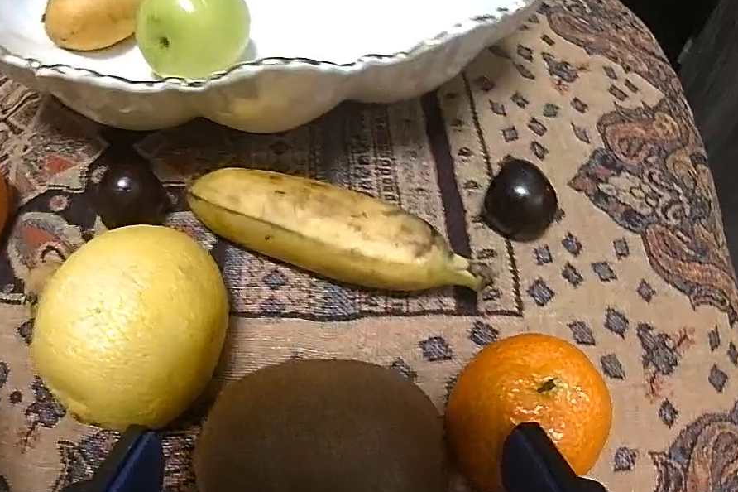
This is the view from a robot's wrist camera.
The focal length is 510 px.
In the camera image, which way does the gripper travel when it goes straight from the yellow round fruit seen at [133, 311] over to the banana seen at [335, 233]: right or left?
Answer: right
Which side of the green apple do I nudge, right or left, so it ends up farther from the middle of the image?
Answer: right
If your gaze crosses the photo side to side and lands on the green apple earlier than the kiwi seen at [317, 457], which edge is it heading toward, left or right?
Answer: right
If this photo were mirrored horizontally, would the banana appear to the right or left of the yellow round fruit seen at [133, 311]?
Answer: left
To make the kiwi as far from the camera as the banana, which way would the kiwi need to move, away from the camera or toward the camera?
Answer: away from the camera
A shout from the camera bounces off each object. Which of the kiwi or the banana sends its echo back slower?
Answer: the banana
